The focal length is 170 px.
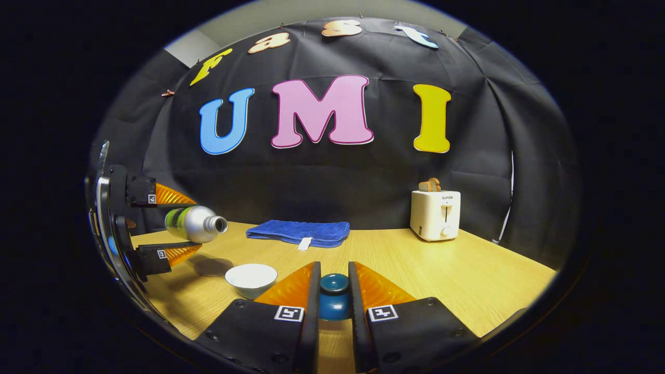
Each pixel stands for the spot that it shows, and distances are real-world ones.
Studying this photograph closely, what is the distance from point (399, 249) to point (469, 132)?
560 mm

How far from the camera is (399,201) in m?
0.595

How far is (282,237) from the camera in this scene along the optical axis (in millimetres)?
516

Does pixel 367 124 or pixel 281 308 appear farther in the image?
pixel 367 124

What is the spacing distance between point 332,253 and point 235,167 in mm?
555

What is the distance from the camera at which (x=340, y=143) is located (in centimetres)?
55.7

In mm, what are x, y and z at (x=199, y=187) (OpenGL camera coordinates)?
(-682, 26, -645)

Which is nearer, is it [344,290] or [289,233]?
[344,290]

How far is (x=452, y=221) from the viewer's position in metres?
0.366

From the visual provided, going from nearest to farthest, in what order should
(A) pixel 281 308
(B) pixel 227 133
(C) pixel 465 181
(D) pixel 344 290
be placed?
(A) pixel 281 308 < (D) pixel 344 290 < (C) pixel 465 181 < (B) pixel 227 133

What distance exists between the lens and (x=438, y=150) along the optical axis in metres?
0.495

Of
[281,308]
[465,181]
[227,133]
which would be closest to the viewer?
[281,308]

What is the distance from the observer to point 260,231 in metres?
0.534

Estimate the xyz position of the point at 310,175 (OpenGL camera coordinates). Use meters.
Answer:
(-0.084, 0.069, -0.606)

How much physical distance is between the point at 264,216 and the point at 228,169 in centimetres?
28.9

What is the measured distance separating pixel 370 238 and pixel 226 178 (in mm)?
658

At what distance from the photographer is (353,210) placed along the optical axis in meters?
0.623

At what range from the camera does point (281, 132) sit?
57.1cm

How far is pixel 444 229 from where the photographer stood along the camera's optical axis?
1.209 feet

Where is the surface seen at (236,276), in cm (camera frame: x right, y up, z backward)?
(-14.7, -14.5, -18.8)

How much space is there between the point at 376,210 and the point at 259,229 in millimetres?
448

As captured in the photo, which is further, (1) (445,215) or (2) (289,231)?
(2) (289,231)
